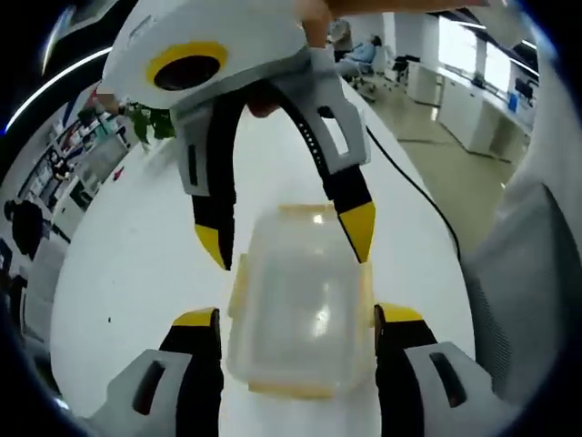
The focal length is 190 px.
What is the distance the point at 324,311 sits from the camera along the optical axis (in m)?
0.200

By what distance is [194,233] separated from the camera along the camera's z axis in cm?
29.6

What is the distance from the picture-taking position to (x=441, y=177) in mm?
1390

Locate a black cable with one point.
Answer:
(416, 186)

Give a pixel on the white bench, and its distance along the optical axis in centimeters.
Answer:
(136, 264), 27.0 centimeters

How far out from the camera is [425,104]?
2.424 metres

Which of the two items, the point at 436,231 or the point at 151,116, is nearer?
the point at 436,231

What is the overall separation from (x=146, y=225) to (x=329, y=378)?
43.1 cm

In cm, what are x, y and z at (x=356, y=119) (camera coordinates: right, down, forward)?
(3.0, -4.8, 8.2)

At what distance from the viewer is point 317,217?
0.928 feet

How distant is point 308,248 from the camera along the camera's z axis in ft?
0.830

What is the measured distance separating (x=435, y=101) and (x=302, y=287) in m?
3.886

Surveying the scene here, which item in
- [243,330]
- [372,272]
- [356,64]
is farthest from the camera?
[356,64]

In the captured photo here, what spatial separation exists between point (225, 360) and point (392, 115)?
2.945 meters

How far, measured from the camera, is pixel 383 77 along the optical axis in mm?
3310

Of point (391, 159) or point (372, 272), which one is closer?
point (372, 272)

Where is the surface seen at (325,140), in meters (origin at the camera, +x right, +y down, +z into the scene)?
(0.014, -0.038, 0.088)

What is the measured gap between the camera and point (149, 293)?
232 mm

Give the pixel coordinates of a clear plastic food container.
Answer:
[298,305]

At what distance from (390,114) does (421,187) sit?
2613mm
